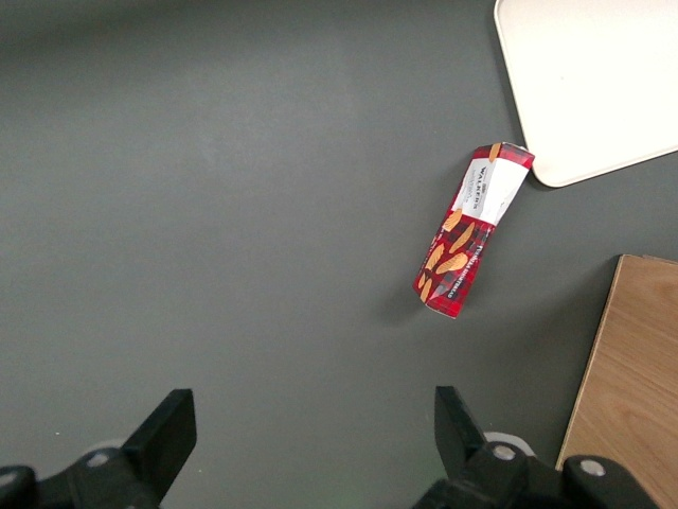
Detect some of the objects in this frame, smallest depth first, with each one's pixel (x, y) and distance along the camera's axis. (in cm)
red snack packet: [495, 173], 45.8 cm
white plastic tray: [594, 83], 53.2 cm

